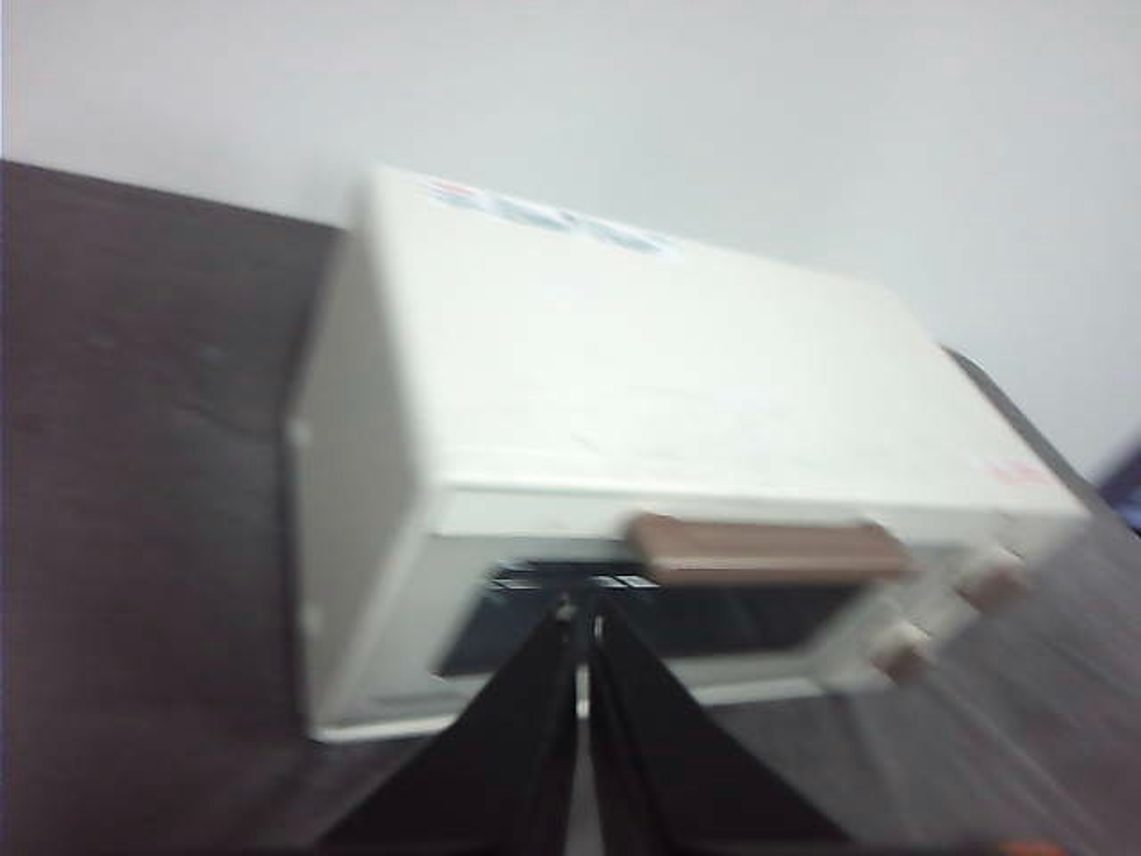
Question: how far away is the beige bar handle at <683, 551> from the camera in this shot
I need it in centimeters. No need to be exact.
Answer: 29 centimeters

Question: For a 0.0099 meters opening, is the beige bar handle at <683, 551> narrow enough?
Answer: No

